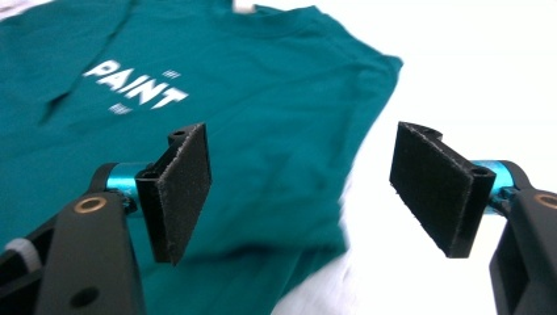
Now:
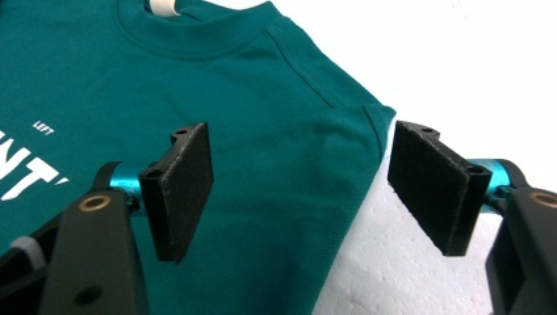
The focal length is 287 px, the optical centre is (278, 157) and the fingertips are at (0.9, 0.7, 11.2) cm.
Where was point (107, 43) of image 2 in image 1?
[204, 31]
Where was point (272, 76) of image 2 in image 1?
[320, 46]
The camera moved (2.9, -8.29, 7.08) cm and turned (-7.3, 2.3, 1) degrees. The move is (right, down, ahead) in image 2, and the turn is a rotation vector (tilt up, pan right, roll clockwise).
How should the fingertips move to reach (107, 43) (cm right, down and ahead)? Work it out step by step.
Same point in image 1: (204, 31)
Lens distortion: small
Without the rotation = (204, 31) rotated by (7.3, -2.3, -1) degrees = (183, -16)
Shift in x = 183 - 107 = 76 px
Pixels from centre = 183 - 278 = -95 px
Depth = (focal length · move right - pixels from centre · move ahead) / shift = (287 · 2.9 - (-95) · 7.08) / 76 = (832.3 - (-672.6)) / 76 = 1504.9 / 76 = 19.8 cm
Right of the camera ≈ -12.0 cm
Down from the camera ≈ -7.9 cm
Offset = (right, down, depth) - fingertips = (-12.0, -7.9, 19.8) - (0.9, 0.7, 11.2) = (-12.9, -8.6, 8.6) cm
Between the fingers? no
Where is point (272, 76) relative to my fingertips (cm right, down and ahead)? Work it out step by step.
Same point in image 1: (320, 46)
Lens distortion: small
Without the rotation = (320, 46) rotated by (7.3, -2.3, -1) degrees = (308, 2)
Shift in y = 2 - 76 = -74 px
Pixels from centre = 2 - 157 = -155 px
Depth = (focal length · move down - pixels from centre · move ahead) / shift = (287 · (-8.29) - (-155) · 7.08) / (-74) = (-2379.23 - (-1097.4)) / (-74) = -1281.83 / (-74) = 17.3 cm
Right of the camera = (x - centre x) · depth / focal length = (272 - 278) · 17.3 / 287 = -0.4 cm
Down from the camera = (y - centre y) · depth / focal length = (76 - 157) · 17.3 / 287 = -4.9 cm
Offset = (right, down, depth) - fingertips = (-0.4, -4.9, 17.3) - (0.9, 0.7, 11.2) = (-1.3, -5.6, 6.1) cm
Between the fingers? no
